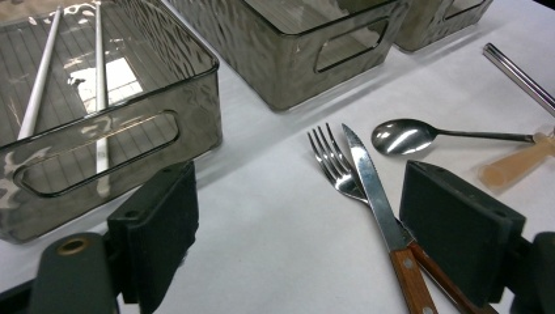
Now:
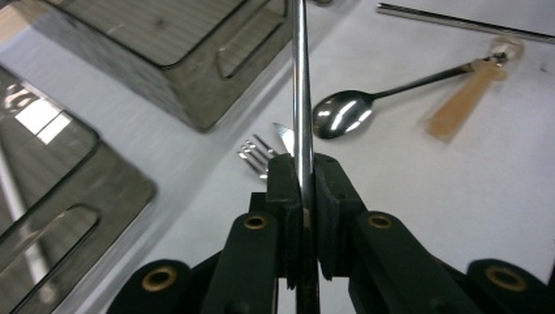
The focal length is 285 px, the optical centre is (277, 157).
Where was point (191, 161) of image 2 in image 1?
[258, 130]
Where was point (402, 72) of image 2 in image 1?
[465, 124]
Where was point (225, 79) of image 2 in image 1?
[316, 72]
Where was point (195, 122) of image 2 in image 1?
[275, 98]
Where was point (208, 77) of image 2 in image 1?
[306, 62]
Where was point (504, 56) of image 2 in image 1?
out of view
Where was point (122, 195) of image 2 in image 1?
[201, 127]
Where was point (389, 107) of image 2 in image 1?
[447, 148]
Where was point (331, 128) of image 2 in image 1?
[389, 148]
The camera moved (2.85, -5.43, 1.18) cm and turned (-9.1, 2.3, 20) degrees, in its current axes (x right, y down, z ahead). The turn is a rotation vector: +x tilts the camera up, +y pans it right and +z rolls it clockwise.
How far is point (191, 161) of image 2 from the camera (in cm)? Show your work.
Match in image 1: (258, 130)
Lens distortion: small
Corrected for the turn = (258, 130) rotated by (9.1, -2.3, -20) degrees = (230, 94)
Parallax in y = 94 - 161 = -67 px
Pixels from centre = 94 - 157 = -63 px
Depth = (focal length · move down - pixels from centre · move ahead) / parallax = (285 · (-5.43) - (-63) · 1.18) / (-67) = (-1547.55 - (-74.34)) / (-67) = -1473.21 / (-67) = 22.0 cm
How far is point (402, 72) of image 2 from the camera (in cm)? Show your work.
Match in image 1: (465, 124)
Lens distortion: small
Corrected for the turn = (465, 124) rotated by (9.1, -2.3, -20) degrees = (427, 16)
Parallax in y = 16 - 72 = -56 px
Pixels from centre = 16 - 157 = -141 px
Depth = (focal length · move down - pixels from centre · move ahead) / parallax = (285 · (-5.43) - (-141) · 1.18) / (-56) = (-1547.55 - (-166.38)) / (-56) = -1381.17 / (-56) = 24.7 cm
